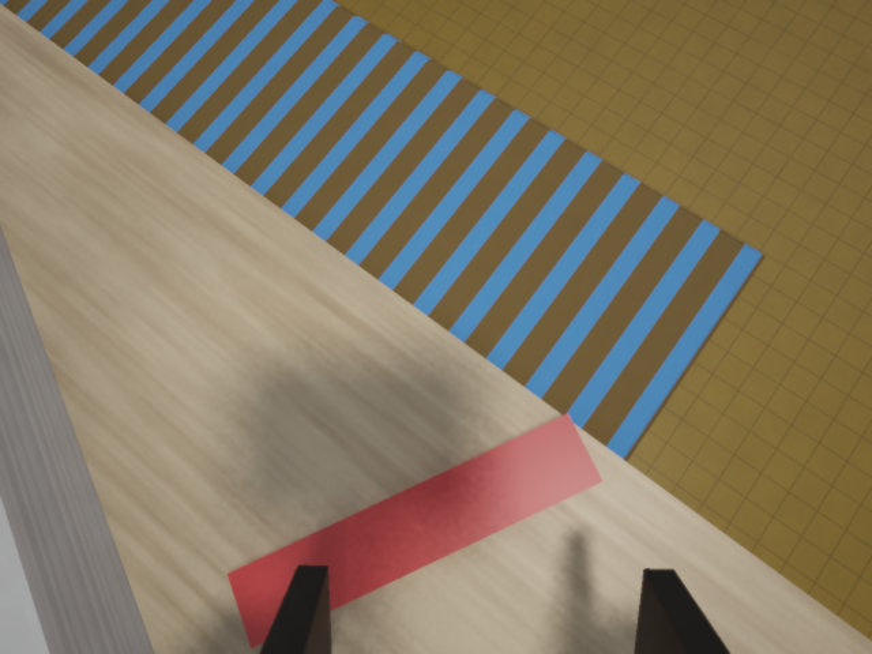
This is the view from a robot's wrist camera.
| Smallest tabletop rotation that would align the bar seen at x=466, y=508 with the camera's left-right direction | 24° |
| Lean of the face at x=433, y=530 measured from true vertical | 90° |
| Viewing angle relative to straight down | 16° |
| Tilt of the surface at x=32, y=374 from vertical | 0° |
